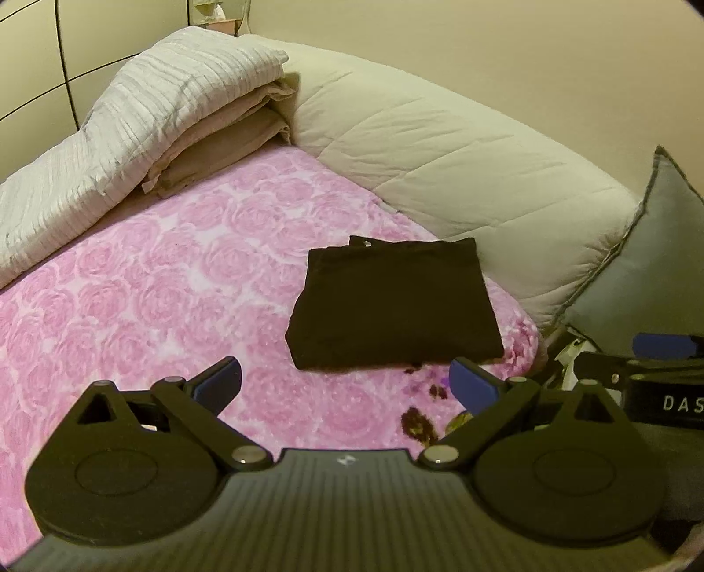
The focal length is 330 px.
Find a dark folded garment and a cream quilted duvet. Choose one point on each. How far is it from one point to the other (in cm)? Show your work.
Dark folded garment: pixel (394, 306), depth ≈ 51.7 cm
Cream quilted duvet: pixel (440, 145), depth ≈ 57.6 cm
Offset across the image ≈ 32.0 cm
Depth offset = 57.6 - 51.7 = 5.9 cm
Distance = sqrt(offset across the image^2 + depth offset^2) = sqrt(32.0^2 + 5.9^2) = 32.5 cm
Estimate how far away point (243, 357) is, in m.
0.473
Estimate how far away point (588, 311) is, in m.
0.471
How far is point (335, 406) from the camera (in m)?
0.430
